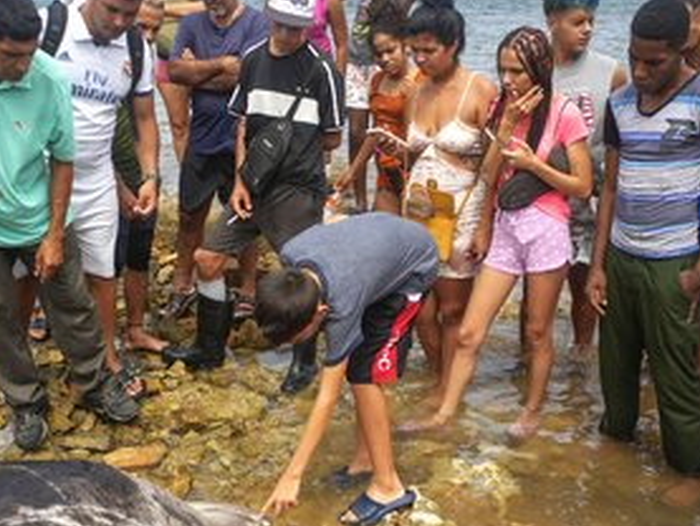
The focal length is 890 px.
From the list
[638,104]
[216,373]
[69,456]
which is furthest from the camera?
[216,373]

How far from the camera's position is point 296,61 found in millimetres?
5125

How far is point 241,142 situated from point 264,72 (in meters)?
0.45

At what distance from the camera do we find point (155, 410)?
201 inches

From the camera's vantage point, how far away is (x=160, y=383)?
5368mm

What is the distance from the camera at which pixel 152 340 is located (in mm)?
5891

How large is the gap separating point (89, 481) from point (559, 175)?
250 cm

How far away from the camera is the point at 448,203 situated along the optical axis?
4744 mm

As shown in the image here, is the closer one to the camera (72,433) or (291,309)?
(291,309)

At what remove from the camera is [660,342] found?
4.03 m

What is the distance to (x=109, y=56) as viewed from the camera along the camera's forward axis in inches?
201

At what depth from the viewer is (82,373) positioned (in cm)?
493

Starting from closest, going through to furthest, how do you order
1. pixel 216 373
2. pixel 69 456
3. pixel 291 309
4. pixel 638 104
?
1. pixel 291 309
2. pixel 638 104
3. pixel 69 456
4. pixel 216 373

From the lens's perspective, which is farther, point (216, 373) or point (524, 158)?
point (216, 373)

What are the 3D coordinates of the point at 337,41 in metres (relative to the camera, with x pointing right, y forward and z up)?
(-0.11, 7.69, 1.88)

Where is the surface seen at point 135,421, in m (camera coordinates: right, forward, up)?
(-1.22, 4.98, -0.90)

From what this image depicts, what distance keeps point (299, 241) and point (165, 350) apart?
2.36m

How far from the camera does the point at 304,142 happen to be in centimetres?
517

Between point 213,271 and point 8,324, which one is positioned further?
point 213,271

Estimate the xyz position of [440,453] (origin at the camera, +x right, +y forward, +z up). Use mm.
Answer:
(476, 4617, -1005)

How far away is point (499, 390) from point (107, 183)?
2.63 meters

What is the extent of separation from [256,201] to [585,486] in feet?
8.00

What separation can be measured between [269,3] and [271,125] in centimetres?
66
